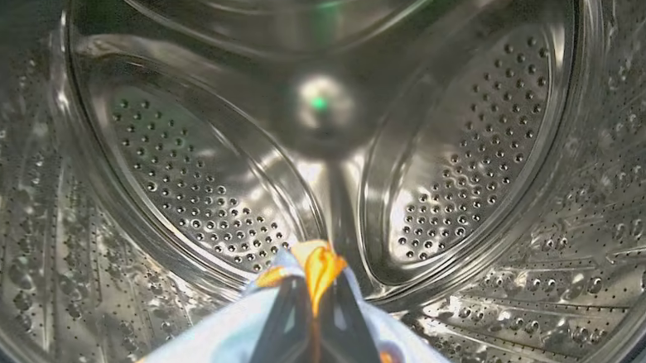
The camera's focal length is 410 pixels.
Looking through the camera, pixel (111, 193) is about 458 mm away.
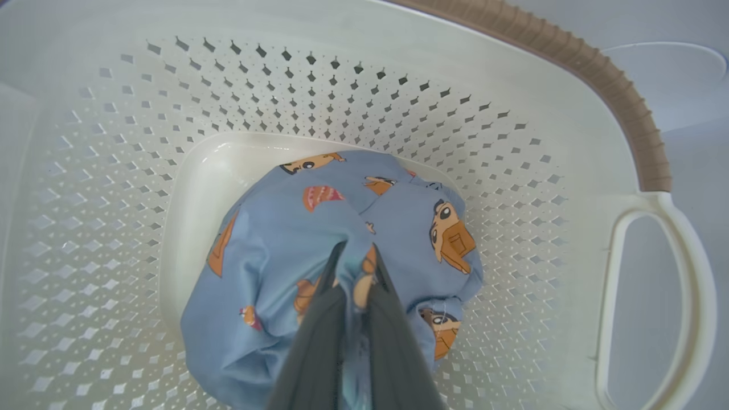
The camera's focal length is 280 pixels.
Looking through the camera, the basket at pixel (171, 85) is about 153 mm away.
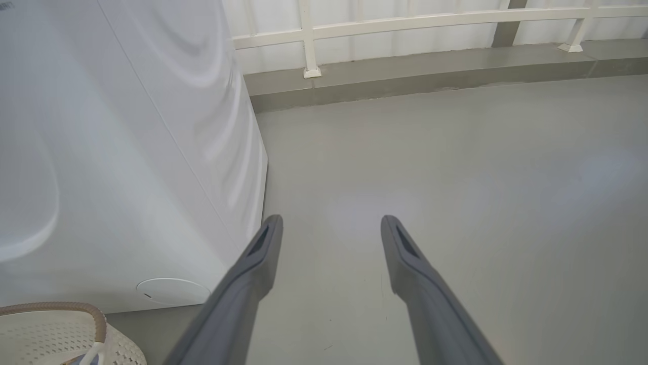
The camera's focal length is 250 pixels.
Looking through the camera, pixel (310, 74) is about 963 mm away.
